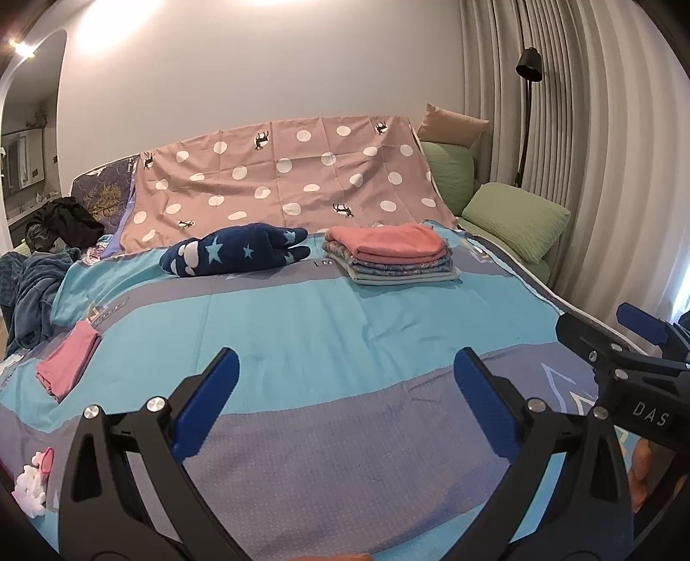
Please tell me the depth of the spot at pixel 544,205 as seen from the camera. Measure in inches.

Roughly 33.1 in

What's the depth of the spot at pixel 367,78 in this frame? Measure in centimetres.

Roughly 117.2 cm

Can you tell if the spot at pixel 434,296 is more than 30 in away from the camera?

No

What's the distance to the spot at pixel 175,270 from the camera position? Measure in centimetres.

Roughly 56.6 cm

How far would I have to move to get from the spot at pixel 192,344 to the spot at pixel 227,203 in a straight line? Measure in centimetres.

Roughly 78.5 cm

